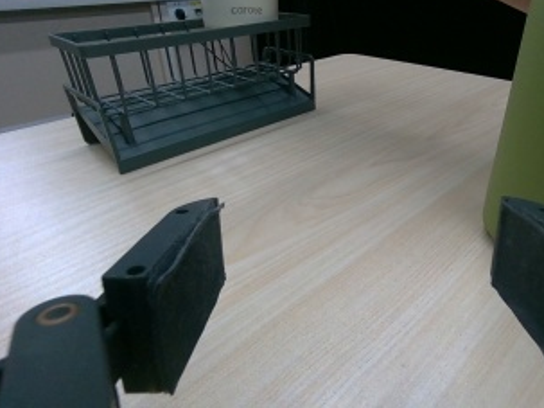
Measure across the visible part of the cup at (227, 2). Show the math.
Real size ≈ 7.3 cm
Edge pixels: (201, 2), (277, 2)
Size in pixels = 277 - 201 = 76 px
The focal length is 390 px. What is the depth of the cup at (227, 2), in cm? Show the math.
Distance = focal length * real size / size in pixels = 390 * 7.3 / 76 = 37.5 cm
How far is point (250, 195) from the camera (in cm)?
29.9
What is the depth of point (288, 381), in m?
0.16
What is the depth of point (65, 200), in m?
0.29
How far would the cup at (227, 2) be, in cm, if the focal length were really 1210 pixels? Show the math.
Distance = focal length * real size / size in pixels = 1210 * 7.3 / 76 = 116.2 cm
